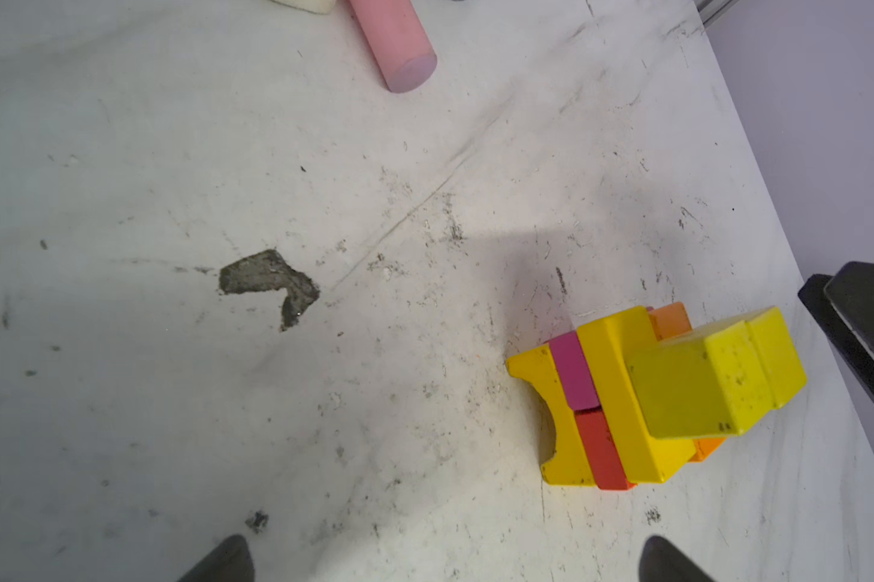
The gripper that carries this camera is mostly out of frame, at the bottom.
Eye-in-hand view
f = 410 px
**Straight-line distance, gripper fingertips to the yellow block at x=531, y=367, in cm?**
Distance from the claw tips to the yellow block at x=531, y=367 is estimated at 10.0 centimetres.

**What's the lateral misalignment of the pink block at x=575, y=376 relative to the jaws, in cm?**
Measured left/right from the fingertips, the pink block at x=575, y=376 sits 5.2 centimetres right.

**Forward distance along the approach axis, fingertips to the pink block at x=575, y=376, in cm?**
The approach depth from the fingertips to the pink block at x=575, y=376 is about 7.5 centimetres.

